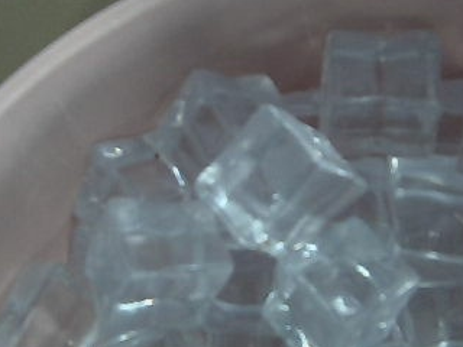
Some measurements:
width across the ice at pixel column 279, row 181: 2.7 cm
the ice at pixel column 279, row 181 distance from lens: 13.6 cm
